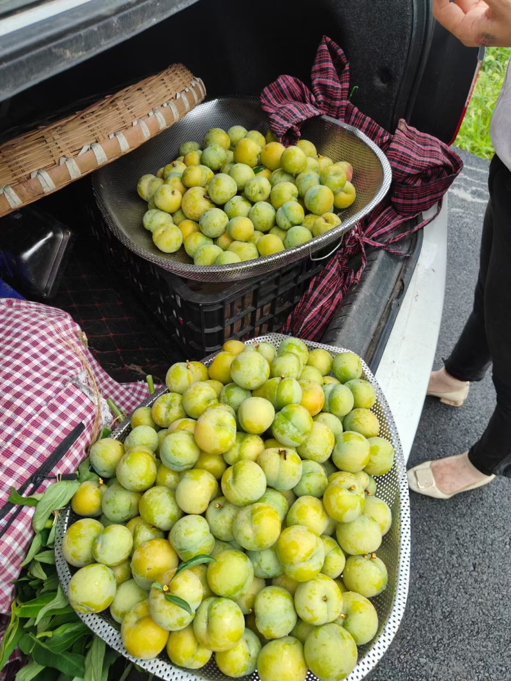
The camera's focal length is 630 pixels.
Judging by depth only, is the pile of green plum near column 243, row 196 nearer to the viewer than point column 89, row 496?
no
How far apart are point column 59, row 505 and point column 42, row 501 in real space, point to point (m)? Just the number.
0.017
Less than 0.5 m from the camera: is that where the red plaid cloth near column 404, row 193 is?
no
What's the camera's distance to point column 42, row 501 (m)? Just the number.
0.641
distance from camera to point column 59, row 505 (m)? Just the number.
0.643
